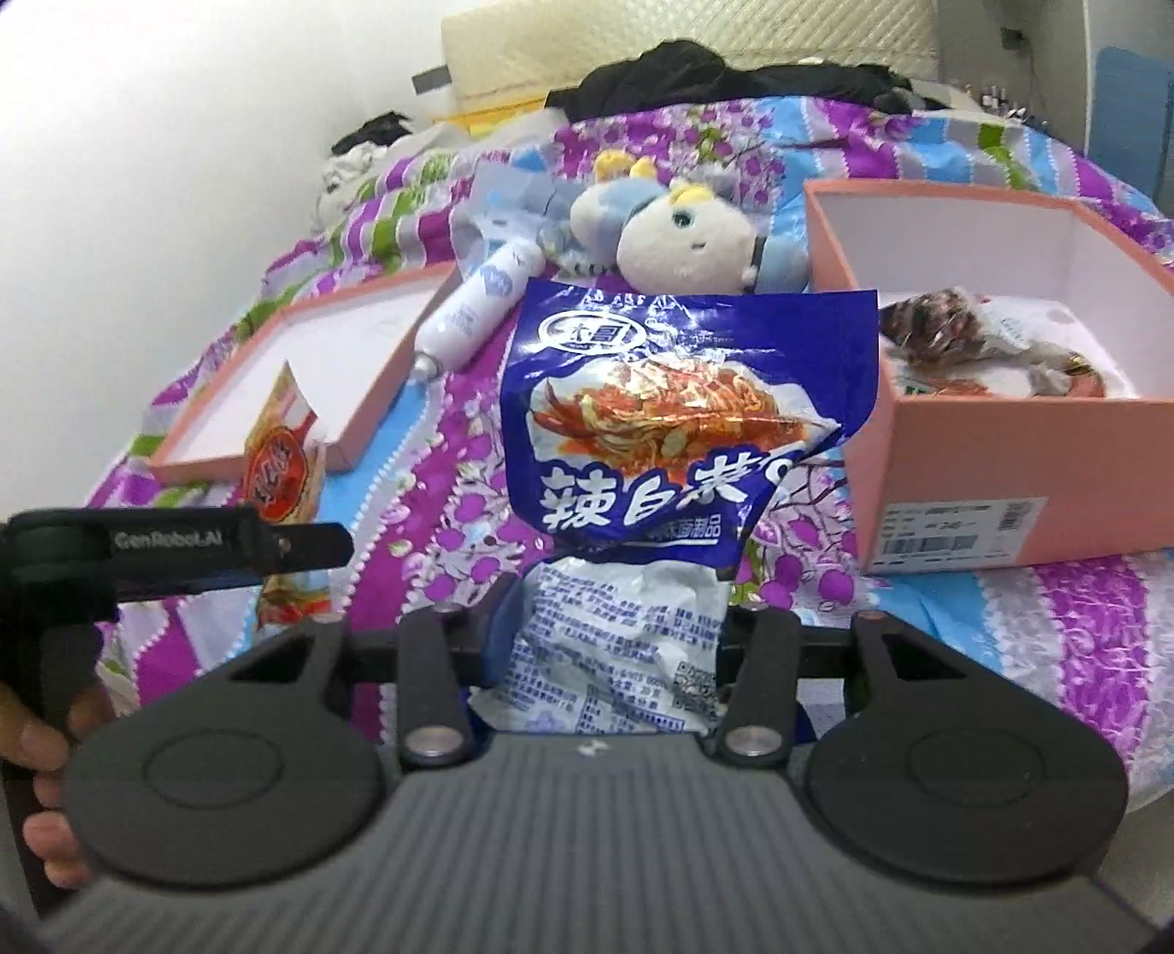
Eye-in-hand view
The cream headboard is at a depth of 63 in.
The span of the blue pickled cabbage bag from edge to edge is 4 in.
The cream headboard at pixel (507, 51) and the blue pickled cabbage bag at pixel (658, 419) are 83 in apart.
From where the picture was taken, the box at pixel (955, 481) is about 8 in away.
